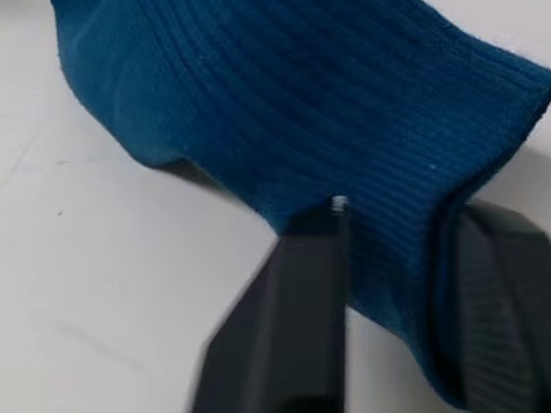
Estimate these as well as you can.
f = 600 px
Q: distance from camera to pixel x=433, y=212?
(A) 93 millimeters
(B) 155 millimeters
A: A
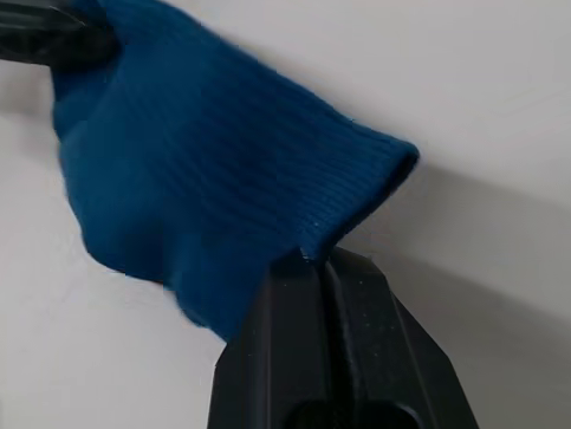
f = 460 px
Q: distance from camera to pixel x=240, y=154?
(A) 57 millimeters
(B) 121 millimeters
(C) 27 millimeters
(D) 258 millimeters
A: B
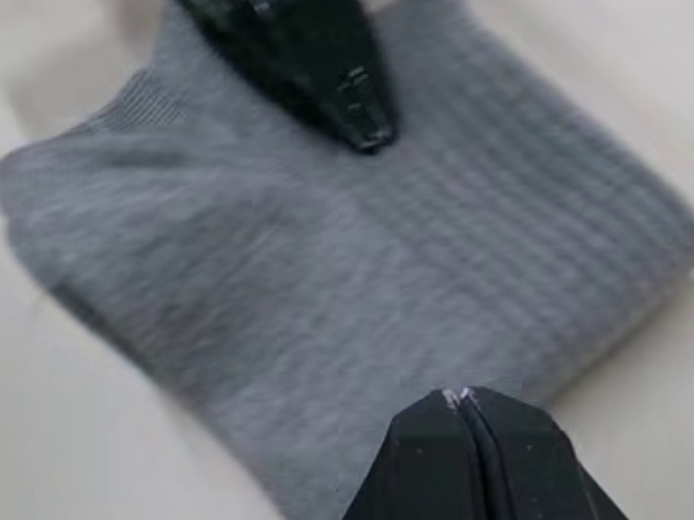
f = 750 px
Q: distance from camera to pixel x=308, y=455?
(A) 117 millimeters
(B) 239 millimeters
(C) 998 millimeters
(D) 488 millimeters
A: A
